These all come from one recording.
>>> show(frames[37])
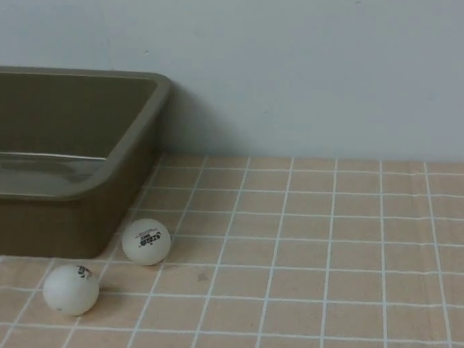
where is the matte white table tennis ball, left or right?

left

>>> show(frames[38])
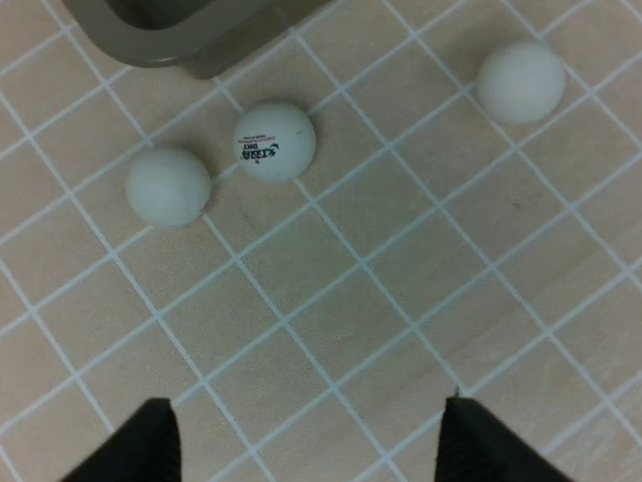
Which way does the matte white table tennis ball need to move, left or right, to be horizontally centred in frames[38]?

right

